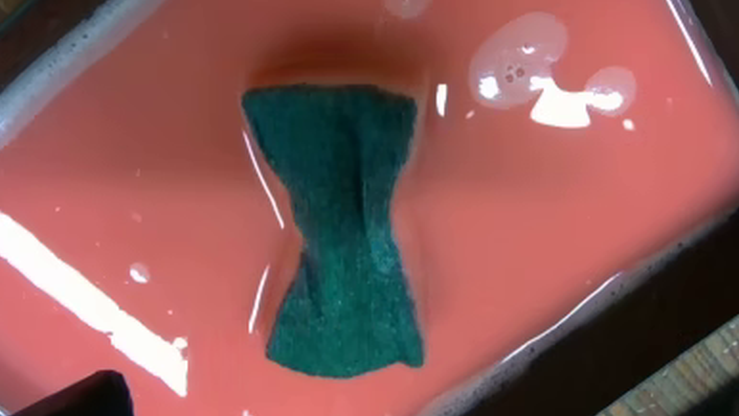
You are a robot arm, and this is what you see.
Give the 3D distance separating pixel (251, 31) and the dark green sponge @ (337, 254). Around 0.068 m, point to point.
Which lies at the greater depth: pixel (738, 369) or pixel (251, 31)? Pixel (738, 369) is further away.
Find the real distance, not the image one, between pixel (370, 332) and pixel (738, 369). It's about 0.159 m.
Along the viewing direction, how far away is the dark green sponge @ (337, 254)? The camera is 0.179 m from the dark green sponge @ (337, 254).
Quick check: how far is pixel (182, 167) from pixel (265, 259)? I get 0.039 m.
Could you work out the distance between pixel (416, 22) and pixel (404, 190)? About 0.052 m, straight-line.
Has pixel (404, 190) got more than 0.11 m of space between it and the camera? Yes
